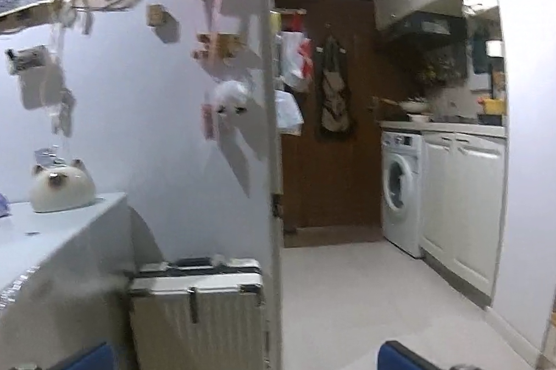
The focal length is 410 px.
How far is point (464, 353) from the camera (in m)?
1.508
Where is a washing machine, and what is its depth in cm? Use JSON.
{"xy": [402, 150], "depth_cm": 262.2}
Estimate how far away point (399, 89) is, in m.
3.063
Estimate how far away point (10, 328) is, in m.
0.444
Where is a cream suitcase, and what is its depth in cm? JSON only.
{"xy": [198, 319], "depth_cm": 100.7}
